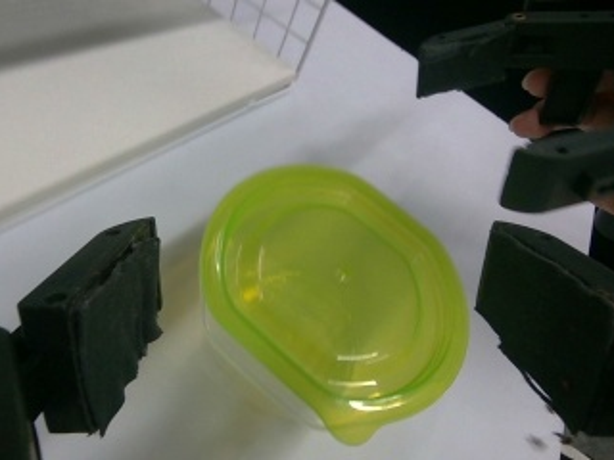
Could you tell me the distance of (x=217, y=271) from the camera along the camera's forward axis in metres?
0.13

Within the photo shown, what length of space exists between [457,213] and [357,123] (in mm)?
105

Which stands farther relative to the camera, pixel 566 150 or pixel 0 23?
pixel 0 23

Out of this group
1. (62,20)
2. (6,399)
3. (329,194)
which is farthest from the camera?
(62,20)

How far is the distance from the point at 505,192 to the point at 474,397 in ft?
0.44

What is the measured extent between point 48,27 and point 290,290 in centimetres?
22.6

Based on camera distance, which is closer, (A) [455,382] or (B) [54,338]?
(B) [54,338]

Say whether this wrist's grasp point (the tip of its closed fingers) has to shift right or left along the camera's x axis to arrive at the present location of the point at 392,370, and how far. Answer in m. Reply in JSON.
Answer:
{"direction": "right", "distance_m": 0.025}

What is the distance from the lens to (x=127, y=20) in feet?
0.90

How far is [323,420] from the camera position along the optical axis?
0.12 m

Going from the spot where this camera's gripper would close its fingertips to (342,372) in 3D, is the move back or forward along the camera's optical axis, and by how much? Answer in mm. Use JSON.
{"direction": "forward", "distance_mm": 20}

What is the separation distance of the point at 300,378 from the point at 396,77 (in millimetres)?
364

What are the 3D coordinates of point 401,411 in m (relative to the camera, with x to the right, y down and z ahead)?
(0.028, 0.055, 0.127)

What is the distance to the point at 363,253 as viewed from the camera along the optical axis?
0.555ft

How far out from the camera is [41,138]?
0.626 feet

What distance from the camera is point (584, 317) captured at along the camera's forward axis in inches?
2.88

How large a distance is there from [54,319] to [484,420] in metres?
0.22

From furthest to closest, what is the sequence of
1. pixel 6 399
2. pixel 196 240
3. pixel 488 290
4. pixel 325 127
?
pixel 325 127
pixel 196 240
pixel 488 290
pixel 6 399

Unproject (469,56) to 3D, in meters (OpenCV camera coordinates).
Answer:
(0.067, -0.072, 0.177)

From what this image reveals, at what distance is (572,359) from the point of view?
2.97 inches

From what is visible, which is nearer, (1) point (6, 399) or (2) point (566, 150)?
(1) point (6, 399)

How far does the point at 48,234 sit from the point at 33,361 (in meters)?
0.14

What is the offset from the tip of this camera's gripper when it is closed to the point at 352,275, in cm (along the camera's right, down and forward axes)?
(1.4, 1.1, 4.7)

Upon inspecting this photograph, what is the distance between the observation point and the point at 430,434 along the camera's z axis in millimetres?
198

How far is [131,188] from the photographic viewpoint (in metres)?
0.21

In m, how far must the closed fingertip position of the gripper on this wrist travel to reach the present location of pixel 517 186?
0.06

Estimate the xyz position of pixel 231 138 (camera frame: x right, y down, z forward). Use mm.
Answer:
(-49, -59, 266)
